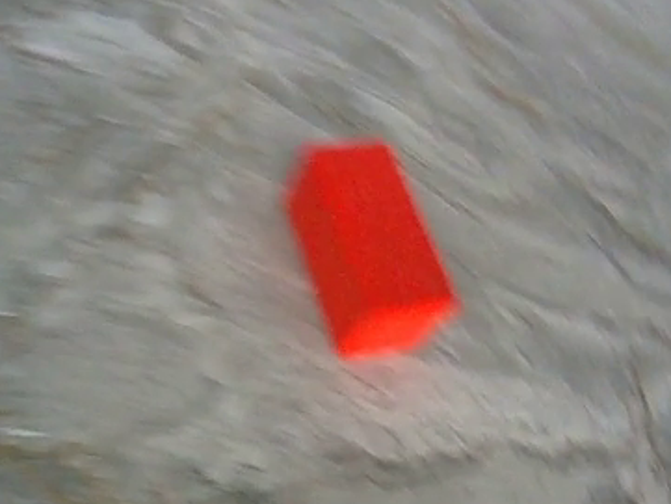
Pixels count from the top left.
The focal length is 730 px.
**Question:** Depth estimate for the spot at (456, 205), please.
**Answer:** 273 millimetres

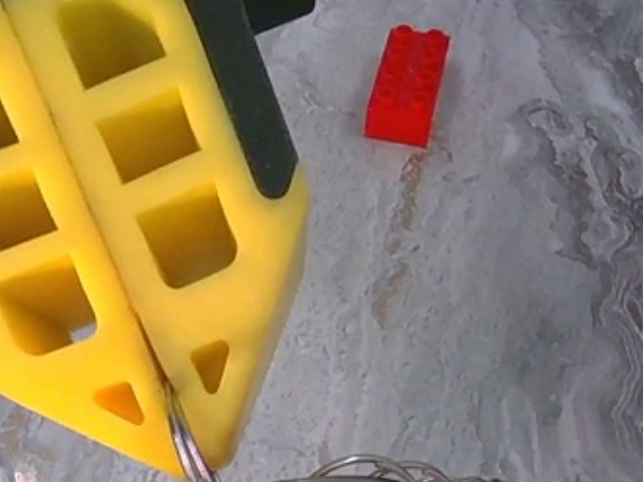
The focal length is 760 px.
**Question:** Depth estimate for the spot at (546, 315), please.
**Answer:** 330 millimetres

